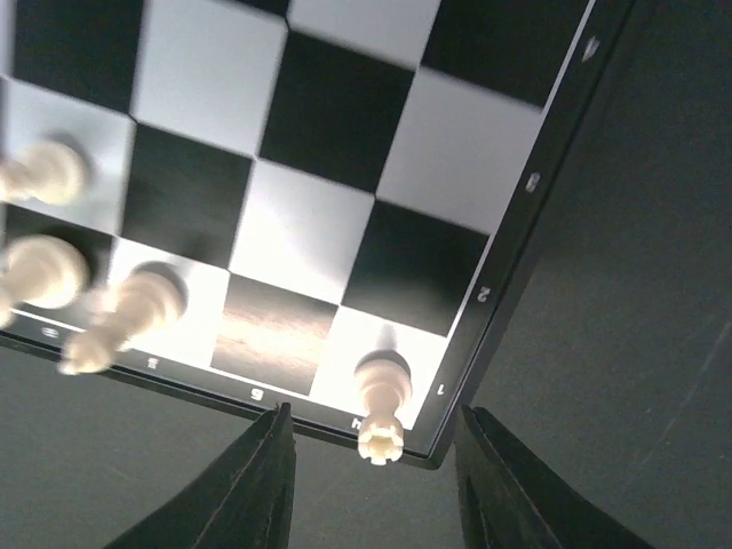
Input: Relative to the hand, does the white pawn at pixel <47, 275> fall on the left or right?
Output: Left.
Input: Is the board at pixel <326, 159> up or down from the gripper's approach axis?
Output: Up.
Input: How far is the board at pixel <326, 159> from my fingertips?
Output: 0.065 metres.
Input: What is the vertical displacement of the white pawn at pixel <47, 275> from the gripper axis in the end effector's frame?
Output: Up by 0.023 metres.
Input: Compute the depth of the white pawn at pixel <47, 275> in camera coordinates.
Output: 0.112 metres.
